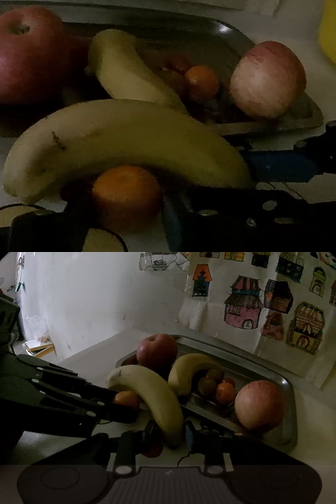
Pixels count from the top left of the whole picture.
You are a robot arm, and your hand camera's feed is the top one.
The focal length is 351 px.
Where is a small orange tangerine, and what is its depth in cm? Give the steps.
Location: (127, 202)
Edge pixels: (120, 166), (136, 232)
Size in the image = √((136 − 120)² + (232 − 166)²) = 68 px
Actual size ≈ 3.1 cm
Distance = focal length × actual size ÷ size in the image = 351 × 3.1 ÷ 68 = 16.0 cm
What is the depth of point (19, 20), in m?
0.212
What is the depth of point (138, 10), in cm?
36.9
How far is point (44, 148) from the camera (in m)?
0.161
